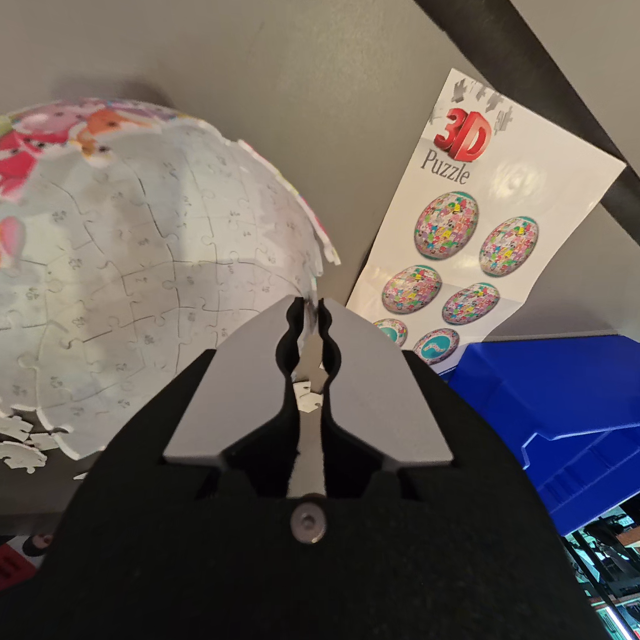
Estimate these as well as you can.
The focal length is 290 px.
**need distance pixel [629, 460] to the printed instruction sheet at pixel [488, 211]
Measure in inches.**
approximately 13.1 inches

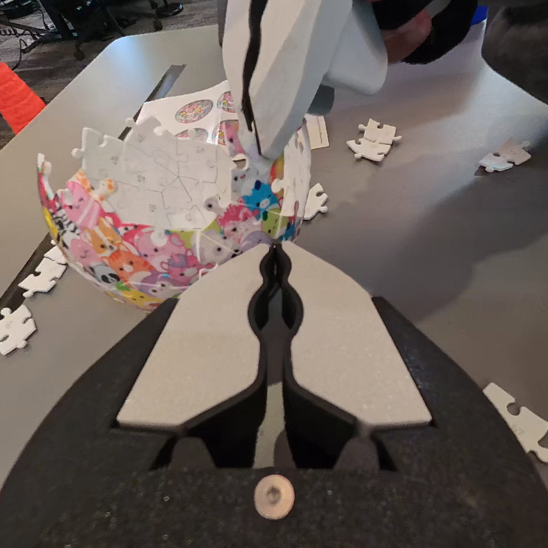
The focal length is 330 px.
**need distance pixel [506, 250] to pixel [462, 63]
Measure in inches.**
approximately 9.7 inches

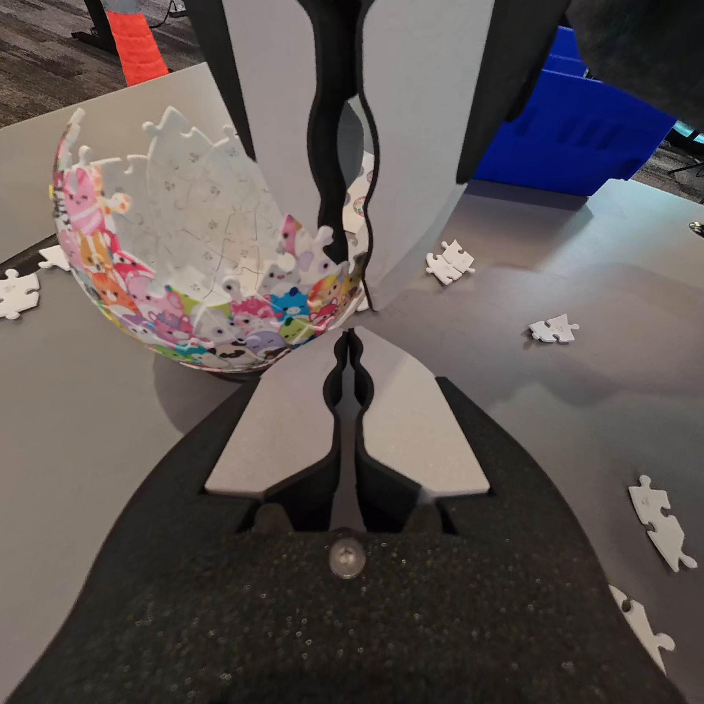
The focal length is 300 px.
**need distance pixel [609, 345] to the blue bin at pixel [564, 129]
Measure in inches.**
approximately 9.0 inches

